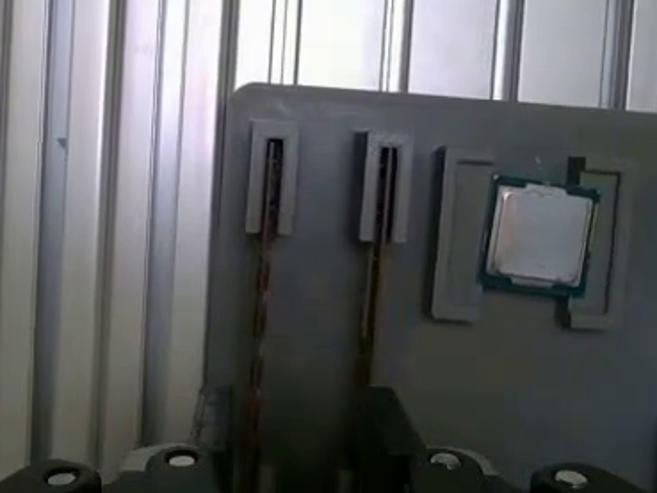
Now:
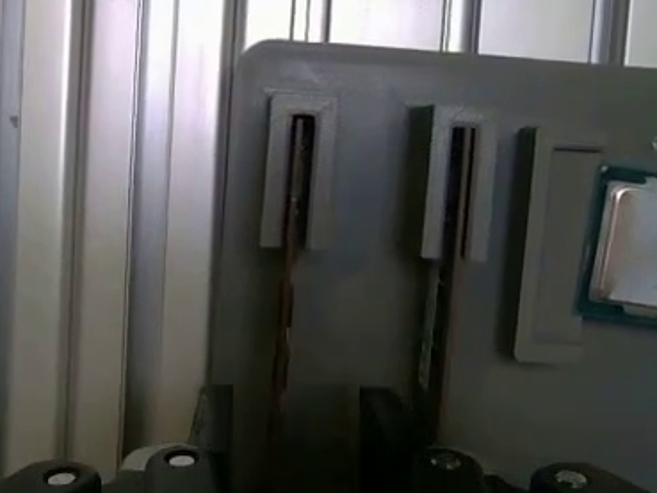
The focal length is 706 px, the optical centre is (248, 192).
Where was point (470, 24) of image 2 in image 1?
[403, 67]
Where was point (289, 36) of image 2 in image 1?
[267, 79]
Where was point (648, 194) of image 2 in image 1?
[527, 196]
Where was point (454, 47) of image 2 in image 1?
[392, 85]
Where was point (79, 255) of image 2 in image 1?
[110, 241]
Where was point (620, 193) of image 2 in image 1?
[506, 194]
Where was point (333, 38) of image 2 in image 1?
[300, 81]
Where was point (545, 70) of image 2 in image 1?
[455, 104]
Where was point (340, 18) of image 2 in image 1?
[305, 66]
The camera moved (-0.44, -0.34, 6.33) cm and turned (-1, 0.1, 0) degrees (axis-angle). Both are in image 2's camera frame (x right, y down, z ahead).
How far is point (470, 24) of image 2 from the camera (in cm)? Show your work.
Same point in image 1: (403, 67)
Lens distortion: small
Corrected for the turn = (403, 67) rotated by (1, -0.1, 0) degrees = (402, 54)
Parallax in x = 402 - 470 = -68 px
Pixels from centre = 402 - 248 = 154 px
Depth = (focal length * move right - pixels from centre * move ahead) / parallax = (706 * (-0.44) - 154 * 6.33) / (-68) = (-310.64 - 974.82) / (-68) = -1285.46 / (-68) = 18.9 cm
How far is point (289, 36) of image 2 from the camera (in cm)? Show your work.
Same point in image 1: (267, 79)
Lens distortion: small
Corrected for the turn = (267, 79) rotated by (1, -0.1, 0) degrees = (266, 66)
Parallax in y = 66 - 36 = 30 px
Pixels from centre = 66 - 192 = -126 px
Depth = (focal length * move down - pixels from centre * move ahead) / parallax = (706 * (-0.34) - (-126) * 6.33) / 30 = (-240.04 - (-797.58)) / 30 = 557.54 / 30 = 18.6 cm
